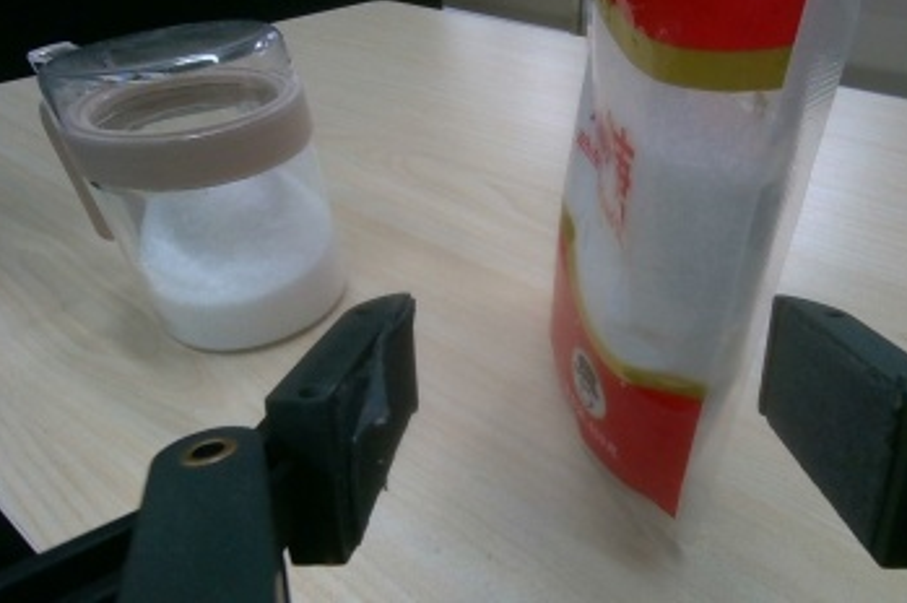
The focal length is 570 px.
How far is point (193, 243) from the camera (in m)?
0.199
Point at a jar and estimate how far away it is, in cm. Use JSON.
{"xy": [209, 185], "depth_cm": 18.5}
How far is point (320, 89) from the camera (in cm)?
47.5
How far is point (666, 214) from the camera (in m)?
0.109
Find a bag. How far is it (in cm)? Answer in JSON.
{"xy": [677, 240], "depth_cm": 11.0}
